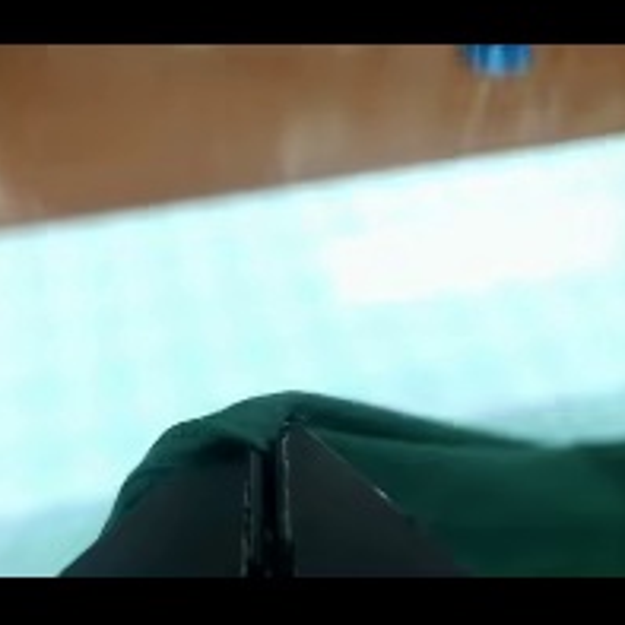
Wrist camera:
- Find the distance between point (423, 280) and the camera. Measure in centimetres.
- About 89.6 cm.
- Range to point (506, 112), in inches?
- About 42.7 in.
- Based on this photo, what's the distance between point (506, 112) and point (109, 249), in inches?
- About 22.9 in.
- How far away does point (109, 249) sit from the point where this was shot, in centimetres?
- About 89.3 cm.
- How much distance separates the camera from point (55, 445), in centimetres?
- About 73.6 cm.
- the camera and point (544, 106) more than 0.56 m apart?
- Yes.
